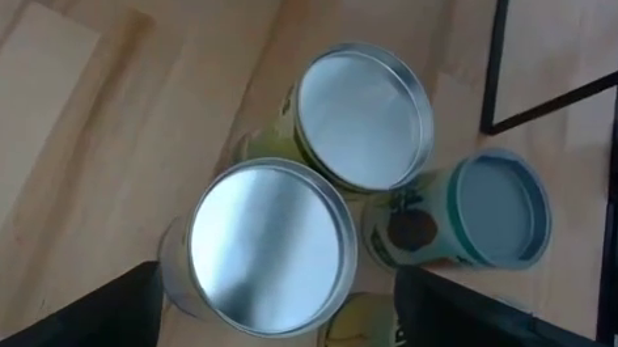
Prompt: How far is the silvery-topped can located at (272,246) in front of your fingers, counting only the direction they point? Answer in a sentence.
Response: The axial distance from the jaws to the silvery-topped can located at (272,246) is 5.0 centimetres.

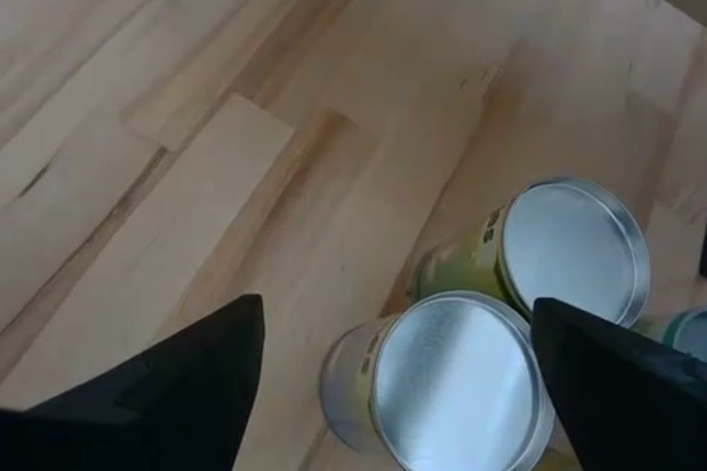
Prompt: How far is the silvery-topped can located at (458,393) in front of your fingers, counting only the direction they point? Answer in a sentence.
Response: The axial distance from the jaws to the silvery-topped can located at (458,393) is 4.2 centimetres.

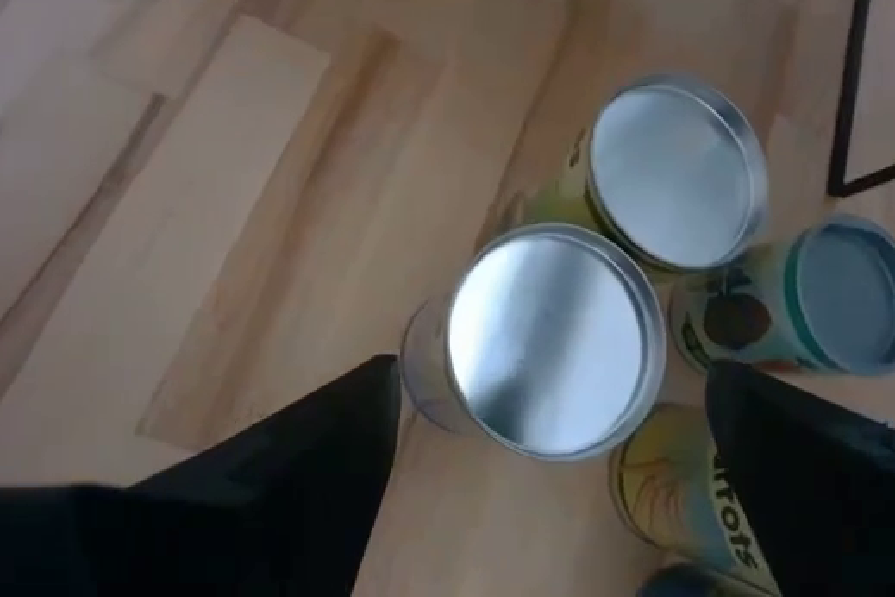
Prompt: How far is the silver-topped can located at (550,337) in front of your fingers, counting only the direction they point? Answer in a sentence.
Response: The axial distance from the jaws to the silver-topped can located at (550,337) is 5.0 centimetres.

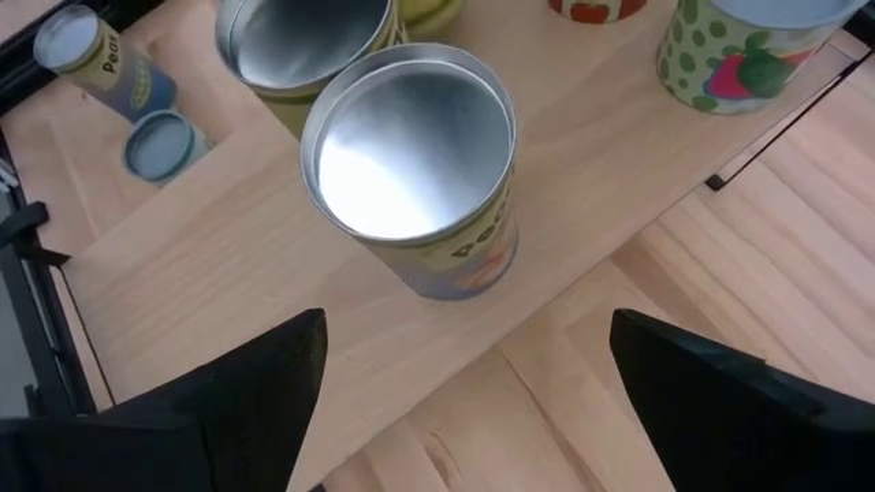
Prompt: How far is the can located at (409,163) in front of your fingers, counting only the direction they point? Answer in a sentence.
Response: The axial distance from the jaws to the can located at (409,163) is 3.9 centimetres.

